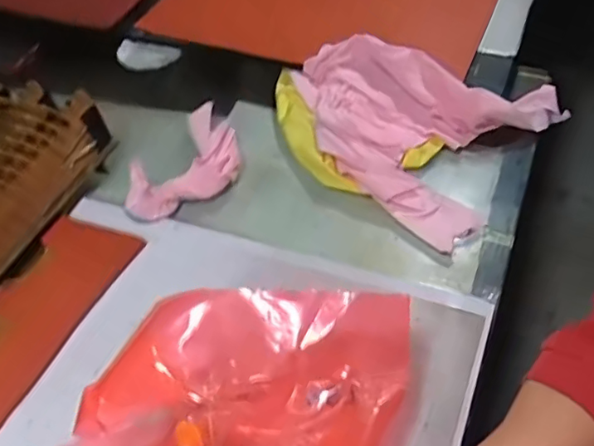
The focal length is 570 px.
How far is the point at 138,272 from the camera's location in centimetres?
52.6

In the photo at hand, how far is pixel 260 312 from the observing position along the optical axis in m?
0.38

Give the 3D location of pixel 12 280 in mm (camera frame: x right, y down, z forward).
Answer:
(-243, 52, 527)

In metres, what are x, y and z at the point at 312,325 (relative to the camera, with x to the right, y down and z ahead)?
(0.011, 0.069, 0.376)

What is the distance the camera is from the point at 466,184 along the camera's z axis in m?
0.56

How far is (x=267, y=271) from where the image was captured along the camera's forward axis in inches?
20.13

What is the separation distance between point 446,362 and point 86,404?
250 millimetres

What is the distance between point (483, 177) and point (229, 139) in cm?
26.2

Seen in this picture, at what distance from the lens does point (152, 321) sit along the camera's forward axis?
0.37 metres

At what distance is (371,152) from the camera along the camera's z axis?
1.817ft

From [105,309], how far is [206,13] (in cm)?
65.8

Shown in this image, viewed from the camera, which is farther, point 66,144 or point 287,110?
point 287,110

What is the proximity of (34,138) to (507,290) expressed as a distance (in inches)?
39.51

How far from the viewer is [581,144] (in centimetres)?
147.4

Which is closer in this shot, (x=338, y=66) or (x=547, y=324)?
(x=338, y=66)

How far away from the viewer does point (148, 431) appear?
35.5cm

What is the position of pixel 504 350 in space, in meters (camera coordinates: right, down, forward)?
(0.484, 0.295, 1.248)

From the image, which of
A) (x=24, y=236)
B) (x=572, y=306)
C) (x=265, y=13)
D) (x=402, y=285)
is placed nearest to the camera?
(x=402, y=285)

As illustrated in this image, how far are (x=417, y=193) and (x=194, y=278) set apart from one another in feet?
0.72

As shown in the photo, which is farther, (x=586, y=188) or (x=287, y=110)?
(x=586, y=188)

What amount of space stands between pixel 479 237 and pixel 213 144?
290 millimetres

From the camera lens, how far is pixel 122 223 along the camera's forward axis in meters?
0.56

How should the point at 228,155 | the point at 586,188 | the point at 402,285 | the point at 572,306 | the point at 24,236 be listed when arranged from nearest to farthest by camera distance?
the point at 402,285, the point at 24,236, the point at 228,155, the point at 572,306, the point at 586,188
